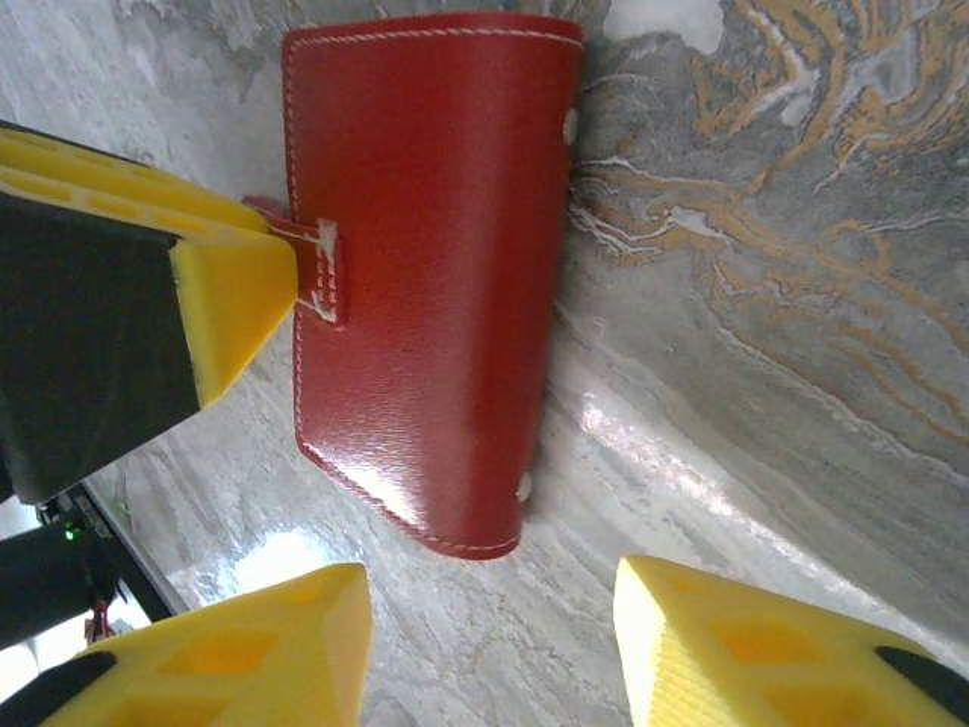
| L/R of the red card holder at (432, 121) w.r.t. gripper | left |
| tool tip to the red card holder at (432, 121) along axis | 0.045 meters |
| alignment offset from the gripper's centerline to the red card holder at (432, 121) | left: 0.011 meters, then up: 0.066 meters |
